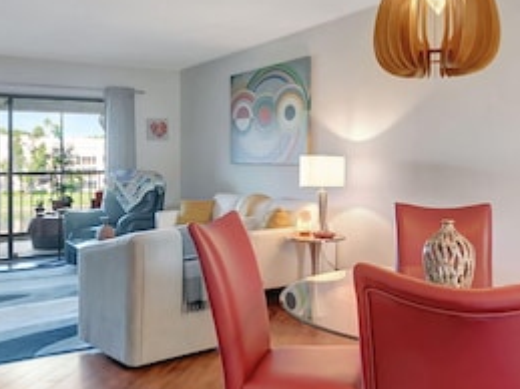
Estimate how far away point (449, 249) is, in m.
2.043
